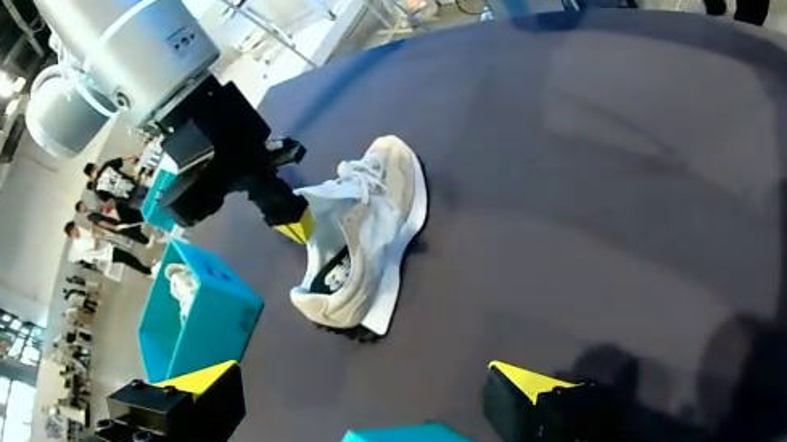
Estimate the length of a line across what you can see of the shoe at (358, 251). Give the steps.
Actual span ≈ 22.0 cm
Endpoints: (355, 326), (364, 155)
Span in pixels = sqrt((364 - 355)^2 + (326 - 155)^2) = 171 px
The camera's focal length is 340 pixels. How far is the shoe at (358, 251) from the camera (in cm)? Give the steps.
Distance = focal length * actual span / span in pixels = 340 * 22.0 / 171 = 43.7 cm
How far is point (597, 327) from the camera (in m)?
0.260
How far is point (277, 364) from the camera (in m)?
0.541
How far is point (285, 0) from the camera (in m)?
3.242
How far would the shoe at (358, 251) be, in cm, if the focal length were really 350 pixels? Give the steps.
Distance = focal length * actual span / span in pixels = 350 * 22.0 / 171 = 45.0 cm
